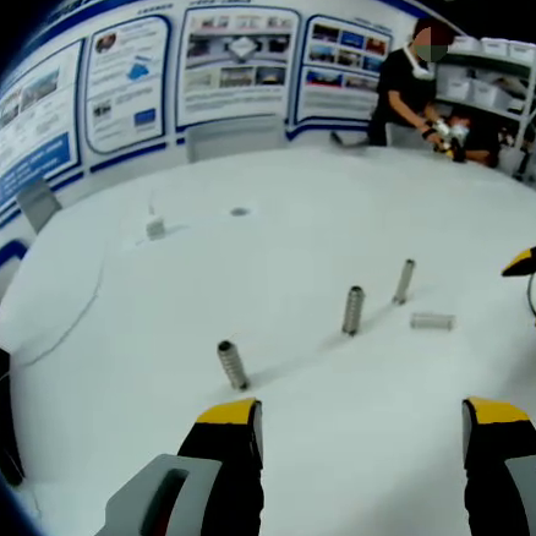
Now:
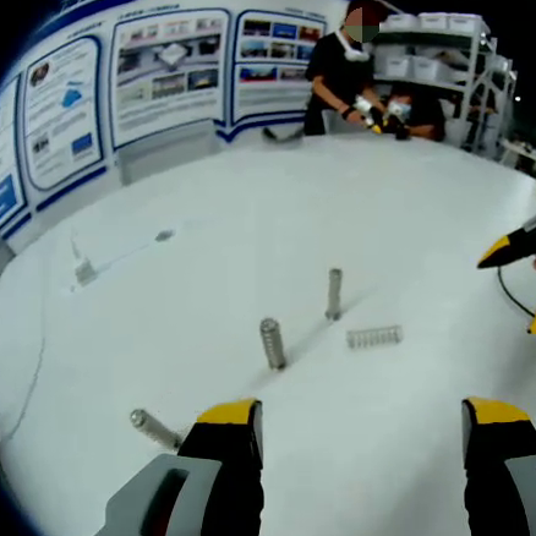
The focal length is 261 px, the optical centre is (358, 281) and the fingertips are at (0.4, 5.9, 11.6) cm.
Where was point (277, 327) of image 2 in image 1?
[362, 295]
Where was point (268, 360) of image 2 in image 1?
[343, 324]
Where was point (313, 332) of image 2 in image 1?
[381, 310]
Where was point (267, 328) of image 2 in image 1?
[355, 293]
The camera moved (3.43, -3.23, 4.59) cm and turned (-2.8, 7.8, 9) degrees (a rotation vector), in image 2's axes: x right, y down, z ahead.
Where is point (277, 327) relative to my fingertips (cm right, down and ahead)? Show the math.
Same point in image 1: (362, 295)
Lens distortion: too large to triangulate
Estimated depth ≈ 18.8 cm
Right of the camera ≈ -6.1 cm
Down from the camera ≈ 3.5 cm
Offset = (right, down, depth) - fingertips = (-6.1, 3.5, 18.8) - (0.4, 5.9, 11.6) = (-6.5, -2.4, 7.2) cm
Between the fingers? no
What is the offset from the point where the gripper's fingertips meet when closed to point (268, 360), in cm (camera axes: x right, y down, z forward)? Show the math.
Same point in image 1: (343, 324)
Lens distortion: too large to triangulate
Estimated depth ≈ 21.0 cm
Right of the camera ≈ -7.8 cm
Down from the camera ≈ 6.9 cm
Offset = (right, down, depth) - fingertips = (-7.8, 6.9, 21.0) - (0.4, 5.9, 11.6) = (-8.2, 1.0, 9.4) cm
Between the fingers? no
